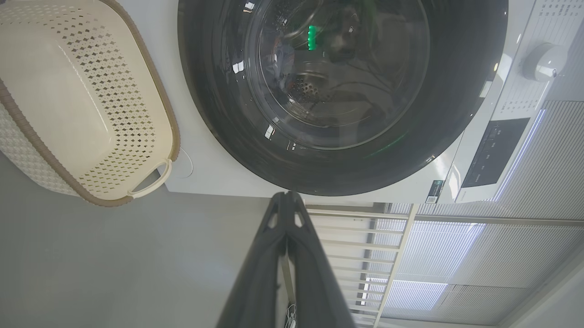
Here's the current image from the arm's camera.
Is the spot at pixel (x=91, y=271) less than 12 inches from the camera? Return a boolean.
=> False
What depth does the camera see the control panel at (x=492, y=150) at (inches)?
=> It's roughly 15.4 inches from the lens.
Range to the spot at pixel (x=106, y=173) (inches)?
=> 15.4 inches, roughly.
The spot at pixel (x=199, y=68) closer than the spot at pixel (x=179, y=207)? Return a boolean.
=> True
Say the depth of the spot at pixel (x=179, y=89). I need it in inches.
=> The spot at pixel (x=179, y=89) sits about 16.1 inches away.
The spot at pixel (x=435, y=56) or the spot at pixel (x=379, y=108), which one's closer?
=> The spot at pixel (x=435, y=56) is in front.
Taking depth into account, what's the distance between the spot at pixel (x=106, y=173) and the control panel at (x=492, y=150) (inches)?
=> About 27.9 inches.
The spot at pixel (x=179, y=207) is how far from the spot at pixel (x=199, y=68) (inches)?
=> Roughly 17.9 inches.
